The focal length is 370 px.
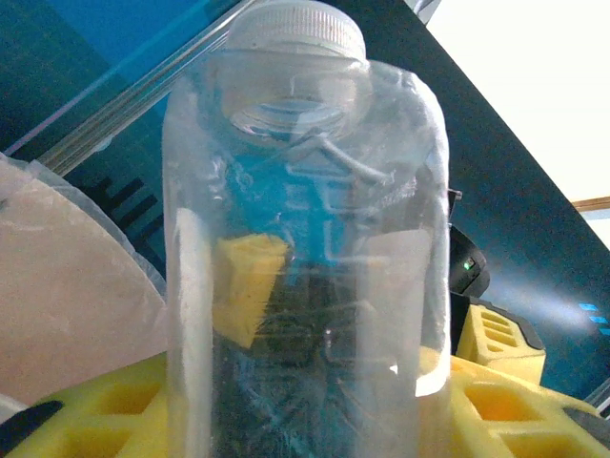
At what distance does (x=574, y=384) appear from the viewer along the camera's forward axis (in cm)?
72.0

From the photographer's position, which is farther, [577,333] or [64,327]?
[577,333]

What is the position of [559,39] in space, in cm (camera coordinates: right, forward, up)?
(93.7, 134.8, 69.3)

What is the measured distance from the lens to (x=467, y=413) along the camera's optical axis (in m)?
0.06

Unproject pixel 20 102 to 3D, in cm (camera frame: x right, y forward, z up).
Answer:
(-42.8, 55.2, 18.9)

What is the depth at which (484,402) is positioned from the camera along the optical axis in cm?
7.0

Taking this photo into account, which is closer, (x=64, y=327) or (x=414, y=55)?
(x=64, y=327)

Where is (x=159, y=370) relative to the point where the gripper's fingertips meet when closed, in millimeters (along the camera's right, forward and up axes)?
(-31, -19, 6)

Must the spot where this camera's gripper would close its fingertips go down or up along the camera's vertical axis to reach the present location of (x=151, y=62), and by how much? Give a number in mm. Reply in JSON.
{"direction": "up", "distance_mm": 337}

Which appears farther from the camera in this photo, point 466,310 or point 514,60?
point 514,60

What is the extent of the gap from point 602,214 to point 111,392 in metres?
2.50

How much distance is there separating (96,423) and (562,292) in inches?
33.74

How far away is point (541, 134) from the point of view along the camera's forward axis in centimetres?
169.5

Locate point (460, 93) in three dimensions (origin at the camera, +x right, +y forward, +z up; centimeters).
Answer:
(30.8, 72.8, 26.6)

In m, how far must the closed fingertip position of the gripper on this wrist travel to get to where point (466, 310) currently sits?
0.11

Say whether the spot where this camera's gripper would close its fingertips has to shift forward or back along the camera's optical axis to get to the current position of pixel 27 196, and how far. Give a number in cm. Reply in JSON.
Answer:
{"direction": "forward", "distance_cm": 24.4}

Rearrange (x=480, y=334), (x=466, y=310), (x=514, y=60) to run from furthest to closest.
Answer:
1. (x=514, y=60)
2. (x=466, y=310)
3. (x=480, y=334)

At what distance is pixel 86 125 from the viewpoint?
0.68 metres

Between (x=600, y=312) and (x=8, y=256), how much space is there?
952 mm

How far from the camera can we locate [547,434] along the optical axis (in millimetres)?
56

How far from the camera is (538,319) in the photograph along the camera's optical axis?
0.72 meters

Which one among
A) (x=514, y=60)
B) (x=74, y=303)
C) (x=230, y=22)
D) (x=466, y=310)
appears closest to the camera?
(x=466, y=310)

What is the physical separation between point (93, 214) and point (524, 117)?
6.008 feet

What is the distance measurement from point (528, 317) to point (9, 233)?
2.706ft

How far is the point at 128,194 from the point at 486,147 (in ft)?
2.31

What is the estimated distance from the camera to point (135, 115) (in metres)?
0.71

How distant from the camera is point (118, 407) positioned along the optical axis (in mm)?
68
